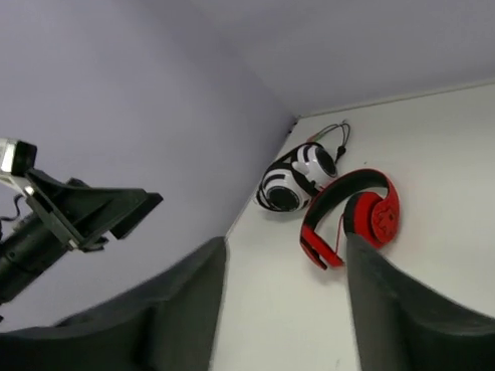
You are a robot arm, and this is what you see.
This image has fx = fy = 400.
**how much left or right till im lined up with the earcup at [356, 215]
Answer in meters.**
0.085 to the right

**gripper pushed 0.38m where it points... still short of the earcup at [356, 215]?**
nope

